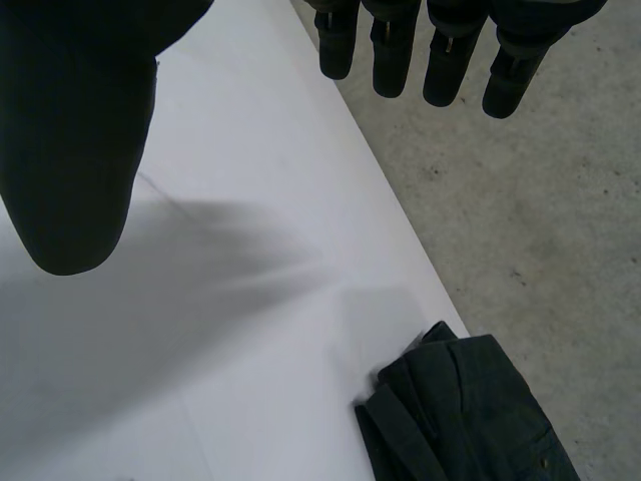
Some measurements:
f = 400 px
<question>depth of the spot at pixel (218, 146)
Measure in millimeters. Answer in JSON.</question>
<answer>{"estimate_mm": 297}</answer>
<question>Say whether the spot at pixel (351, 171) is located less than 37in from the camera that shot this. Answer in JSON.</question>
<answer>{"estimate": true}</answer>
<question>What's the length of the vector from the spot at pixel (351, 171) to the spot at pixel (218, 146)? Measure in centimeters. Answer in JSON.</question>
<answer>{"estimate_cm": 26.6}</answer>
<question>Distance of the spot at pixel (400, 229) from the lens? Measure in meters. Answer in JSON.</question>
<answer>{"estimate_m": 0.600}</answer>
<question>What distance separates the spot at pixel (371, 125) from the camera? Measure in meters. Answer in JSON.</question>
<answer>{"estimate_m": 0.696}</answer>
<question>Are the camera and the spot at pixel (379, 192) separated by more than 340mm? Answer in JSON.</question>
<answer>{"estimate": true}</answer>
